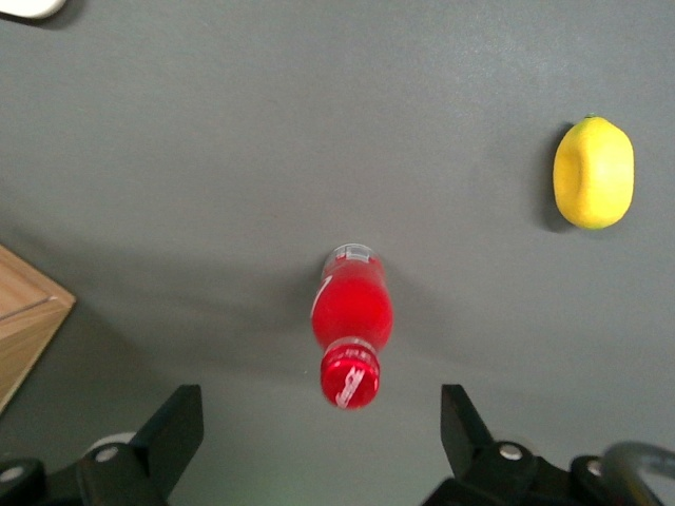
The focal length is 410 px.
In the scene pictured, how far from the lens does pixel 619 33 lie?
1.046 feet

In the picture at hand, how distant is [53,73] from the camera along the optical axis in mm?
327

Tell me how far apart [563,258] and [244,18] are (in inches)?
13.20

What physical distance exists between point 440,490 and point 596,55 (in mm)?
369

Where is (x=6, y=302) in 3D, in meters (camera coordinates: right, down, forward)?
(-0.258, 0.037, 0.309)

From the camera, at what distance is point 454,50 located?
0.322m

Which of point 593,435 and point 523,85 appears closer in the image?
point 523,85

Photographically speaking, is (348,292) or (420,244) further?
(420,244)

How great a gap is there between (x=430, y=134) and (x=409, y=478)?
1.089 ft

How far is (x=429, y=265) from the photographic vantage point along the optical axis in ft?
1.180

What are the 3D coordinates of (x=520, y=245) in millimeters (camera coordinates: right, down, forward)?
(156, -7, 355)

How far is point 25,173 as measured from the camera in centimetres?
34.4

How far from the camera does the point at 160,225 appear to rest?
353 millimetres

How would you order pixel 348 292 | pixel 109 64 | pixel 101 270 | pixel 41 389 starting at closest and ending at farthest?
pixel 348 292, pixel 109 64, pixel 101 270, pixel 41 389

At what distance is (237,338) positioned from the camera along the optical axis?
37.5 cm

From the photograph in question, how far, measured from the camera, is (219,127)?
1.100 feet

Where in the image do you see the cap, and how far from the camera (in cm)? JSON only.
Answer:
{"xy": [348, 377], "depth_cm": 18.6}

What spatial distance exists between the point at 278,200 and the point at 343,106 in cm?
9.4
